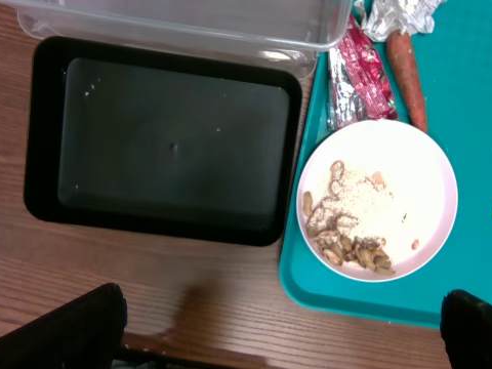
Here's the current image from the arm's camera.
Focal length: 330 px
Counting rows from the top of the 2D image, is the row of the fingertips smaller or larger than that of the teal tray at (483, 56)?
larger

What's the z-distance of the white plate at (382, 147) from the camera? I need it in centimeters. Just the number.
38.3

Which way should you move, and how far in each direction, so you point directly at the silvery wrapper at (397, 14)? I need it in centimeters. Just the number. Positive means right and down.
+11.8, -8.0

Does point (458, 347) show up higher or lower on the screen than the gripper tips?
lower

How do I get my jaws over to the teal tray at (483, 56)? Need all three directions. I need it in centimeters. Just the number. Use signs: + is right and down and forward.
+23.4, -3.7, +34.6

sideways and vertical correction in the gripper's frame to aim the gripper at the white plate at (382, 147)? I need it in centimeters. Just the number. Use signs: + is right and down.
+11.3, +5.7

